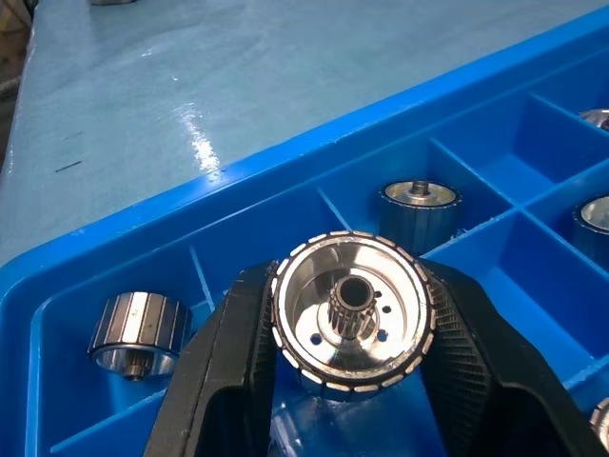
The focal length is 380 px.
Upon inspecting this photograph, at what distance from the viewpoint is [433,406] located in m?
0.083

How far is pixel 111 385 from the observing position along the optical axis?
0.137 m

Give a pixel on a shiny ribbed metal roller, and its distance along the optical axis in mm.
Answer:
(349, 317), 76 mm

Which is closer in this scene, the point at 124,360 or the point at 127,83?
the point at 124,360

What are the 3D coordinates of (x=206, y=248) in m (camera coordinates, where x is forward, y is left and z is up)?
(0.134, 0.033, -0.008)

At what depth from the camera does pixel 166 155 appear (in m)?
0.272

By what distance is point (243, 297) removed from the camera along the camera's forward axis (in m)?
0.078

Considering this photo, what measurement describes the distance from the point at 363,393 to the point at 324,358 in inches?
0.39

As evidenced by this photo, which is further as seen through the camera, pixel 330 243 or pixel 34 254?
pixel 34 254

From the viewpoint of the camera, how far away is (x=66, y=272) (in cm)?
11.8

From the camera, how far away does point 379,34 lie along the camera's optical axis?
0.343 metres

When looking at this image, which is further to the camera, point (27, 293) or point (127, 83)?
point (127, 83)

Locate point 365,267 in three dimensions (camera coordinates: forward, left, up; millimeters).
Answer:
(89, -16, -10)

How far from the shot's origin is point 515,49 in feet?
0.515

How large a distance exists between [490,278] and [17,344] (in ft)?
0.554

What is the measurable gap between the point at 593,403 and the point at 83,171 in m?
0.306

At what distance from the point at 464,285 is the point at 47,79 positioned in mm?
449

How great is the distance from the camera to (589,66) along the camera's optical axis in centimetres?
17.0
